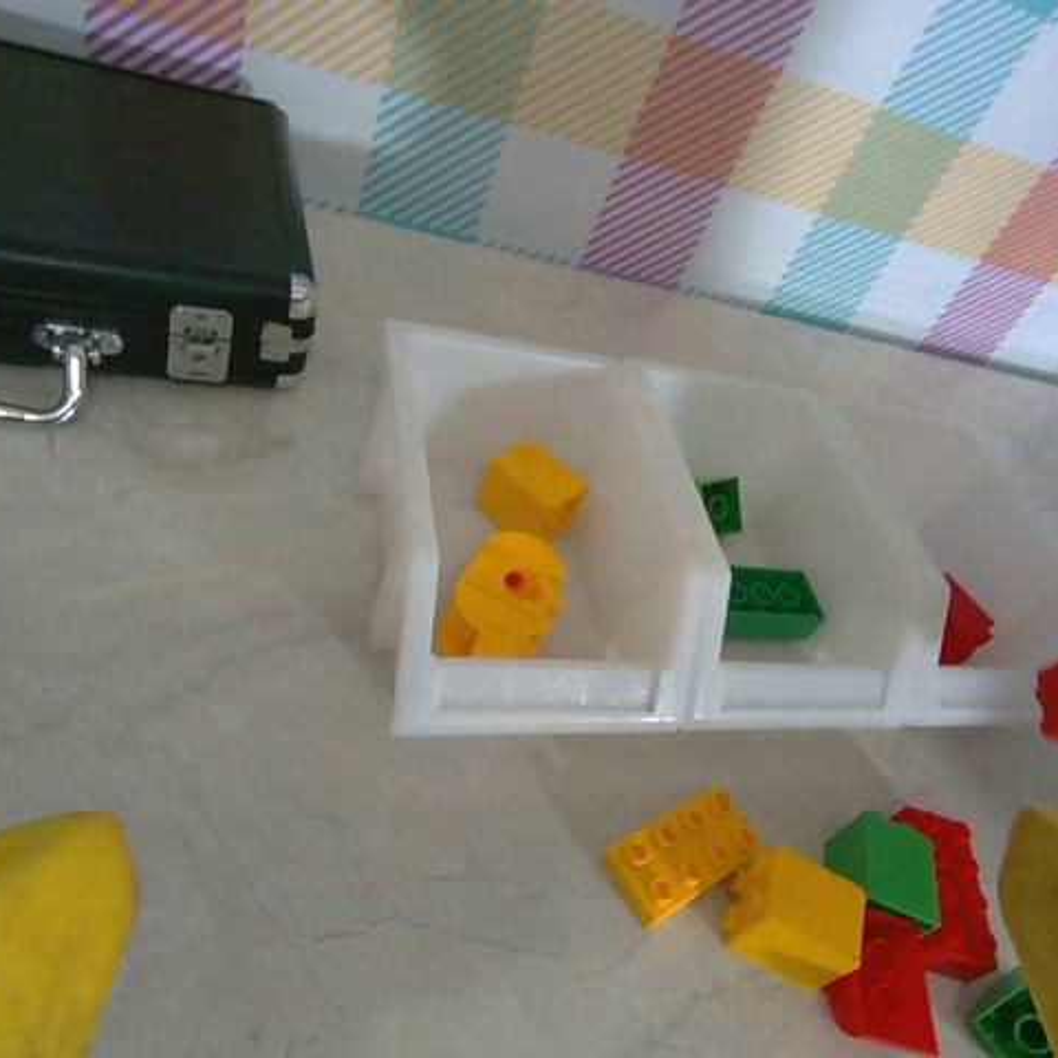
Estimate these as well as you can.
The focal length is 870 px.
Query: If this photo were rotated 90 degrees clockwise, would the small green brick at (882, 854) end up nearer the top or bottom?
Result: Bottom.
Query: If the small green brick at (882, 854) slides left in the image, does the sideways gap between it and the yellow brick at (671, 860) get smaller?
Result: Yes.
